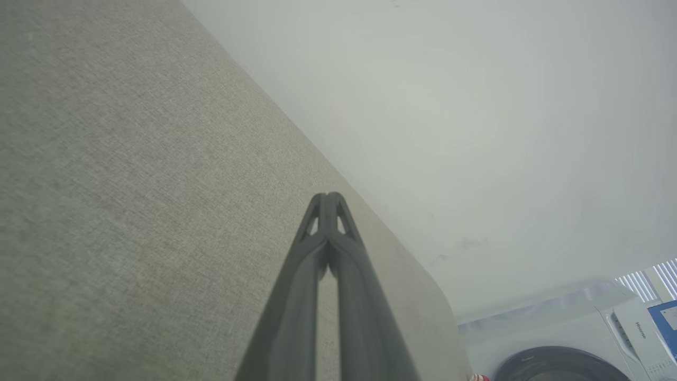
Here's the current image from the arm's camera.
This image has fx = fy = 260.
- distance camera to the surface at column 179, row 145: 20.9 centimetres.
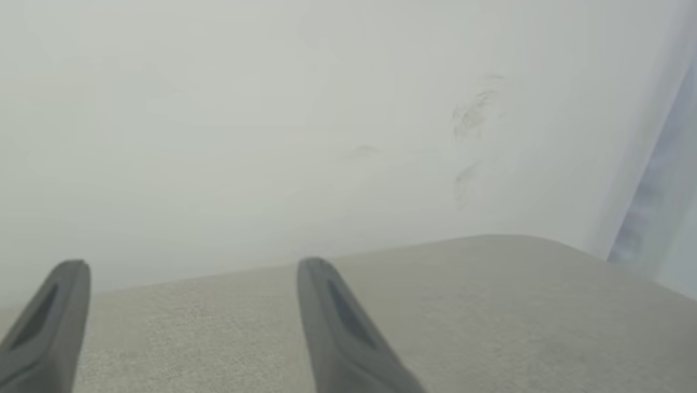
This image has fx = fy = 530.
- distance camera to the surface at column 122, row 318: 36.4 centimetres.
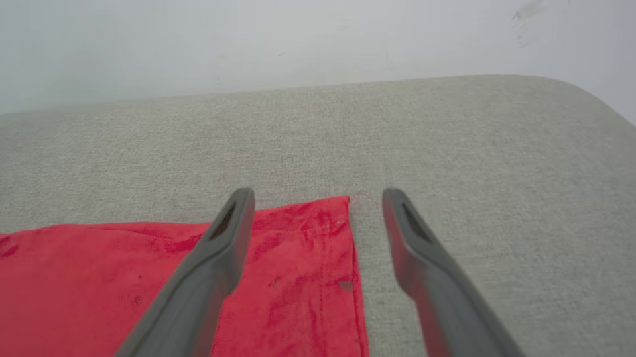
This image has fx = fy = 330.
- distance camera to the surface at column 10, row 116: 37.3 centimetres.
